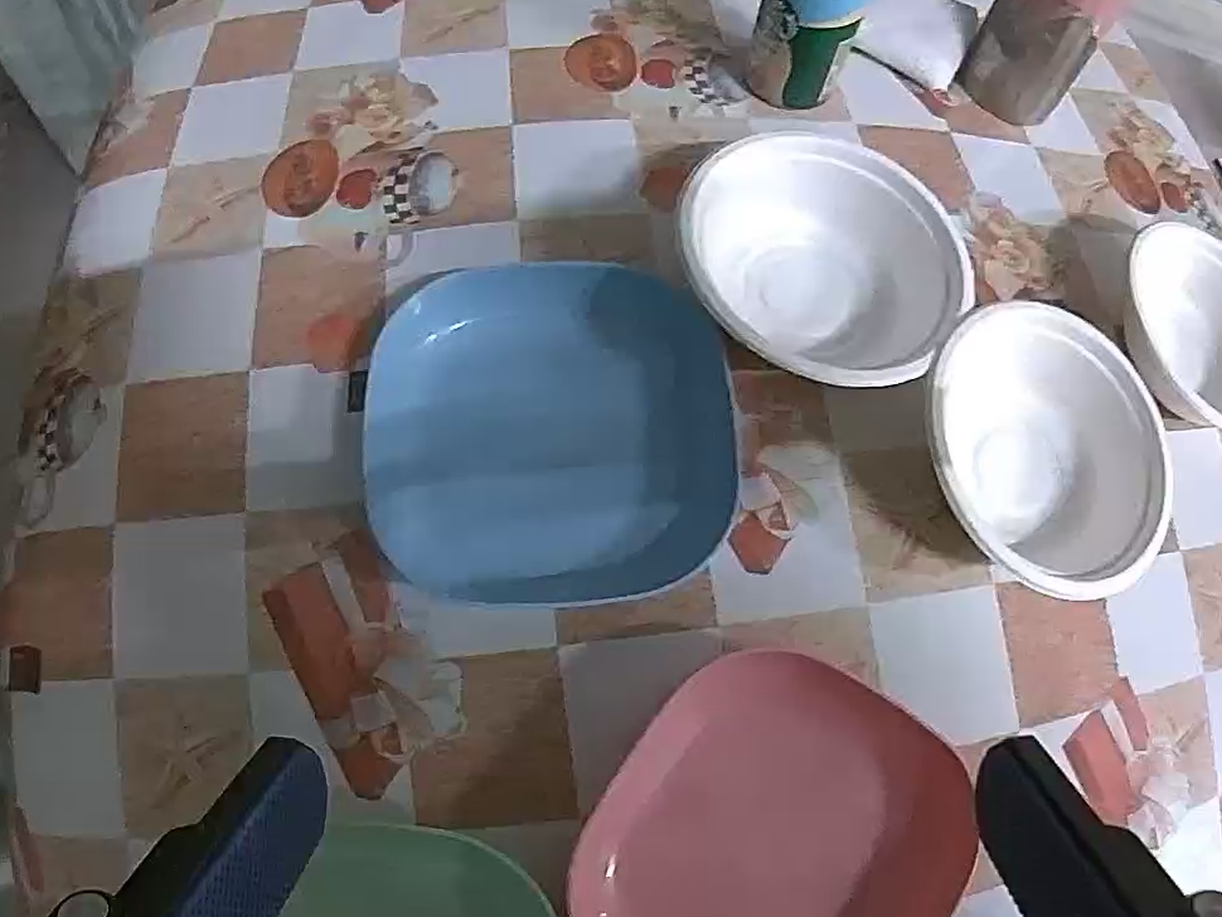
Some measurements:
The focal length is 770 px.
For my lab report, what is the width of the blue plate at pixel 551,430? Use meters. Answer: 0.140 meters
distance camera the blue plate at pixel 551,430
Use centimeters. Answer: 30.5 centimeters
